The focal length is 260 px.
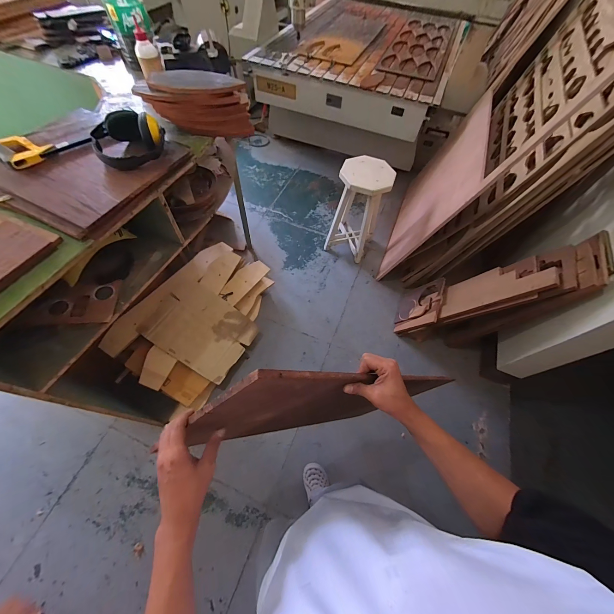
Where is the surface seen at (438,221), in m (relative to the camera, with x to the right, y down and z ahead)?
(0.726, -0.473, 1.427)

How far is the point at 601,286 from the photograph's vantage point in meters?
0.96

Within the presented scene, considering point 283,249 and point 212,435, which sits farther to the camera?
point 283,249

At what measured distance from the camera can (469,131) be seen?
1674 mm

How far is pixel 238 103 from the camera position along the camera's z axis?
849mm

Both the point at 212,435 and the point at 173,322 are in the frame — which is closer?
the point at 212,435

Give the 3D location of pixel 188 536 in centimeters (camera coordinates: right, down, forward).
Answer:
(-16.3, 31.5, 35.4)

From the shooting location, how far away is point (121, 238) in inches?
33.20

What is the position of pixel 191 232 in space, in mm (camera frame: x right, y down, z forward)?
(-428, -275, 958)

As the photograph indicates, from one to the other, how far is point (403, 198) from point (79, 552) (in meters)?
3.06

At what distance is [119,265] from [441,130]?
268.8cm

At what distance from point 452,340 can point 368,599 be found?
5.365 ft

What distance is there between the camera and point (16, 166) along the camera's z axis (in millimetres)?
692

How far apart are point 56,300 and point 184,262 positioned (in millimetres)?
958

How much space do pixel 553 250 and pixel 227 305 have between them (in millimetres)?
1612

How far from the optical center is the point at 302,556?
0.35 metres

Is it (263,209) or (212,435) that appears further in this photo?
(263,209)

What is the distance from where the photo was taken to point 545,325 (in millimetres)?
1226

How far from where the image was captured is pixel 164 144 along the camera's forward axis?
785 mm

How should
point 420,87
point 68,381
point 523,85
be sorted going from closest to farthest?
point 68,381 → point 523,85 → point 420,87

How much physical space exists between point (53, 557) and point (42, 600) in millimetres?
129

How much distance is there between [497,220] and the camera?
1348 millimetres

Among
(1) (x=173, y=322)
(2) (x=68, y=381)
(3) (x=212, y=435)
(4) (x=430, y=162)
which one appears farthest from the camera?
(4) (x=430, y=162)
